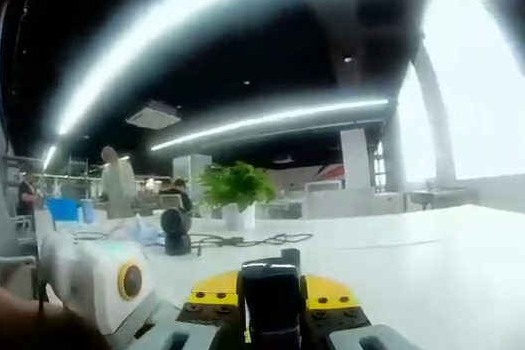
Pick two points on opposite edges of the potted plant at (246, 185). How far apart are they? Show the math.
Actual size: about 26.3 cm
Edges: (217, 206), (265, 172)
Size in pixels = sqrt((265 - 217)^2 + (206 - 172)^2) = 59 px
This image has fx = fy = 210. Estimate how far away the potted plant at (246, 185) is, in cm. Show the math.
Depth = focal length * actual size / size in pixels = 210 * 26.3 / 59 = 93.6 cm
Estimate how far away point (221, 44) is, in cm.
217.0
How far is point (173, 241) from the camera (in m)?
0.52
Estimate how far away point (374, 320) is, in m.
0.19
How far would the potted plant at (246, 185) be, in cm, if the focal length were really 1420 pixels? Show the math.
Depth = focal length * actual size / size in pixels = 1420 * 26.3 / 59 = 633.0 cm
